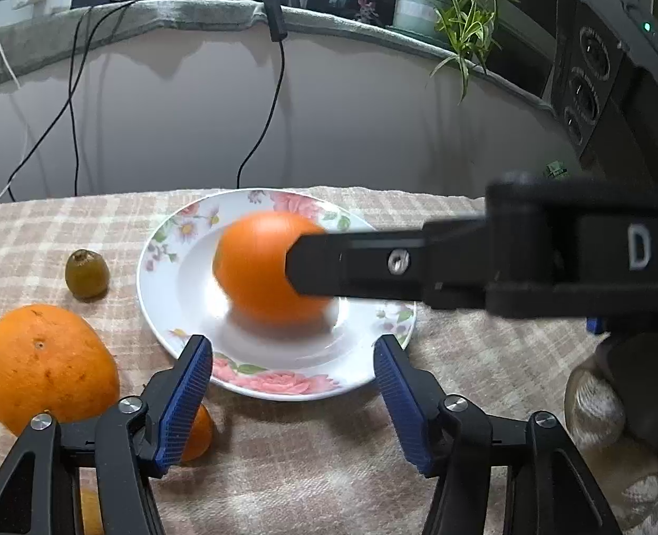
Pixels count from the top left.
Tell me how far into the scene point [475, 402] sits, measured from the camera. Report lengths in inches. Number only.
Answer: 7.5
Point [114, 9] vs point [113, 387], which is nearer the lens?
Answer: point [113, 387]
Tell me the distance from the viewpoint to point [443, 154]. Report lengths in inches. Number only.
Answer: 21.9
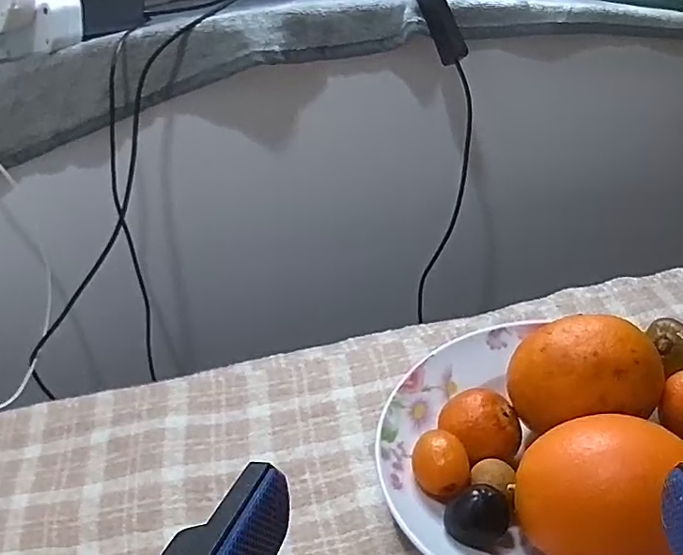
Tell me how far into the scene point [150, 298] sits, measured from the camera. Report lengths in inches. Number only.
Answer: 19.2
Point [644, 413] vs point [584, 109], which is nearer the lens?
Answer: point [644, 413]
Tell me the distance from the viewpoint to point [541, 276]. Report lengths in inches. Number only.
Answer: 21.9
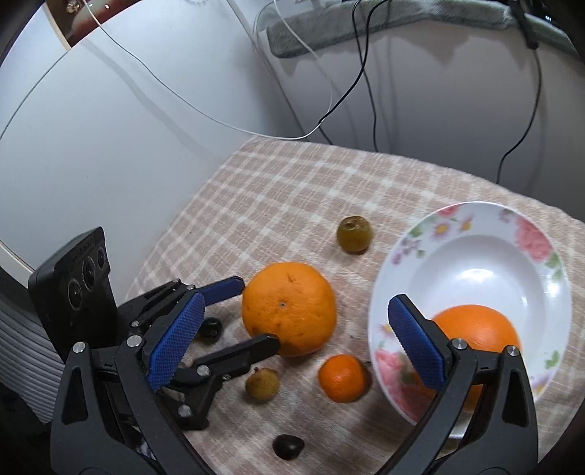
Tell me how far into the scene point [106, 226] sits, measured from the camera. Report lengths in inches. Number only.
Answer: 11.2
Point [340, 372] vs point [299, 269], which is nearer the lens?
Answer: point [340, 372]
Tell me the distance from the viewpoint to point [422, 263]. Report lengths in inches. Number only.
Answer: 6.0
